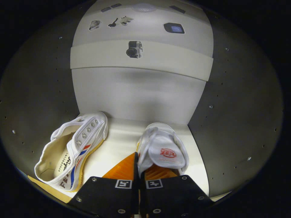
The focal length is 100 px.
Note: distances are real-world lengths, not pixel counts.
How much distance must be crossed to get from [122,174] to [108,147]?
123mm

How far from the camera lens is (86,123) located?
14.9 centimetres

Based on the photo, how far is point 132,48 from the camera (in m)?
0.17

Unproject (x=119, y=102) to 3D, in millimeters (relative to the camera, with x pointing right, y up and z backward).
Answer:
(-65, 21, -242)

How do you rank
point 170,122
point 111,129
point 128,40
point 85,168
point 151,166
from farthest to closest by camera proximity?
point 170,122
point 111,129
point 128,40
point 85,168
point 151,166

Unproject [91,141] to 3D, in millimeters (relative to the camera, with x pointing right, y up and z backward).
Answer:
(-91, -62, -143)

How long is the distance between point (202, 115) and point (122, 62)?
231mm

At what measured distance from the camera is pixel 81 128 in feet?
0.43

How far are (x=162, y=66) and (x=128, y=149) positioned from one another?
0.706 ft

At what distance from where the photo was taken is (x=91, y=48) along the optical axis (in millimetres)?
158

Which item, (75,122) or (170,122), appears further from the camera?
(170,122)

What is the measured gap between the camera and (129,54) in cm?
17.6

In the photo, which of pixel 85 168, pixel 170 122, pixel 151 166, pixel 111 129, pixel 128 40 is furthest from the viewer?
pixel 170 122

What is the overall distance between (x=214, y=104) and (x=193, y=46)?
0.15 meters

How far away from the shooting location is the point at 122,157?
17.1cm

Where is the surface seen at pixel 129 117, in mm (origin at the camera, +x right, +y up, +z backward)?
(-43, -26, -270)

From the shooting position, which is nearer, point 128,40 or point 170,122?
point 128,40

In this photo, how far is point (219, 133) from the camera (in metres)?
0.14

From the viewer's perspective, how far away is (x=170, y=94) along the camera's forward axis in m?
0.23

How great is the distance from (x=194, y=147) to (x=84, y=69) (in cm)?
34.5

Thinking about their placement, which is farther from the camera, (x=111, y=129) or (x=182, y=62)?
(x=111, y=129)

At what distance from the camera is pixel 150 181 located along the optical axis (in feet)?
0.20

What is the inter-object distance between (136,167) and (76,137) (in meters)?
0.10
